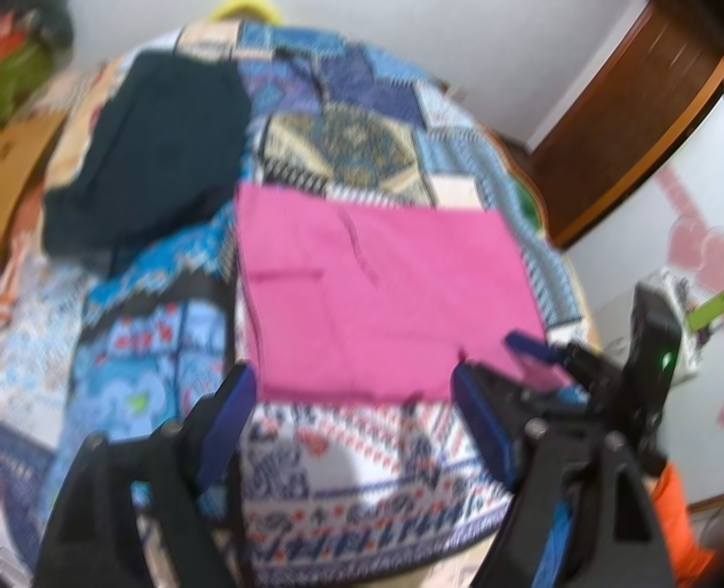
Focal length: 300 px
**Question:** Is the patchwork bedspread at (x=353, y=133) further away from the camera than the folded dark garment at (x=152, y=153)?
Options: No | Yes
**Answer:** Yes

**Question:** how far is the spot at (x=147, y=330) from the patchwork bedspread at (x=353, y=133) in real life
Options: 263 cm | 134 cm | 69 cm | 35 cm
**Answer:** 35 cm

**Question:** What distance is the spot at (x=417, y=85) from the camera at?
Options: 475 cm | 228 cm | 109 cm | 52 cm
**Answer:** 52 cm

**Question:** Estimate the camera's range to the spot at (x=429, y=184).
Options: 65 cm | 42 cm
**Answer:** 42 cm

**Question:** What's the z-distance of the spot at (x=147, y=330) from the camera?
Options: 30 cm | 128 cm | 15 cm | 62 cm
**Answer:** 15 cm

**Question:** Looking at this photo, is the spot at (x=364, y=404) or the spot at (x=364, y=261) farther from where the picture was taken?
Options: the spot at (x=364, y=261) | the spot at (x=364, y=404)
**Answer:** the spot at (x=364, y=261)

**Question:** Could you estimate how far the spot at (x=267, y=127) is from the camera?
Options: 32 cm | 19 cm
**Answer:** 32 cm

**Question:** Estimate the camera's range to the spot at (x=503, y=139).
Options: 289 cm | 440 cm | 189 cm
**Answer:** 189 cm

